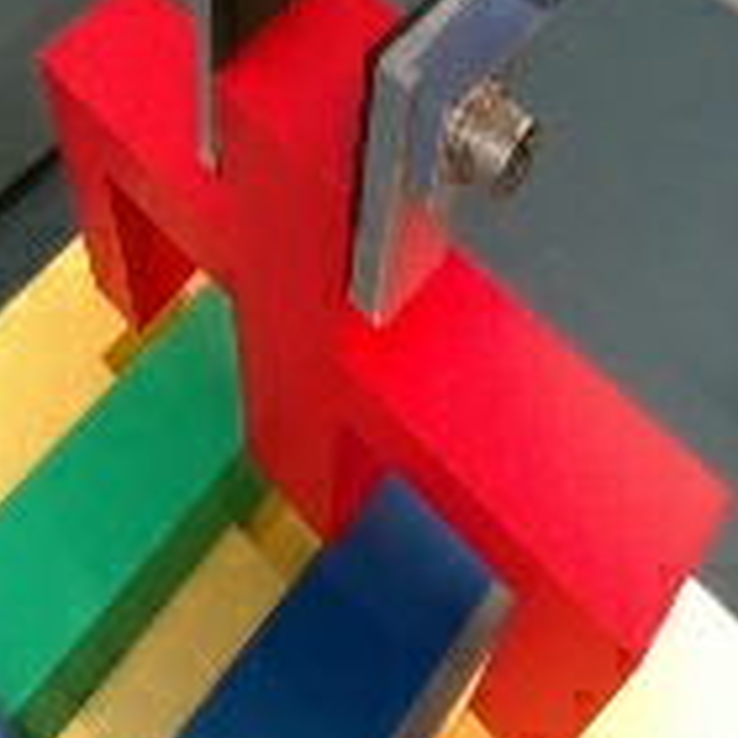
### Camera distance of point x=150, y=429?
Approx. 22.1 cm.

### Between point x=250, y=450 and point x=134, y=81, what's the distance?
Approx. 7.7 cm.

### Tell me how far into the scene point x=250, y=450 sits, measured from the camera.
Approx. 21.8 cm.

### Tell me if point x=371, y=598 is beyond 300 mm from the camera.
No.

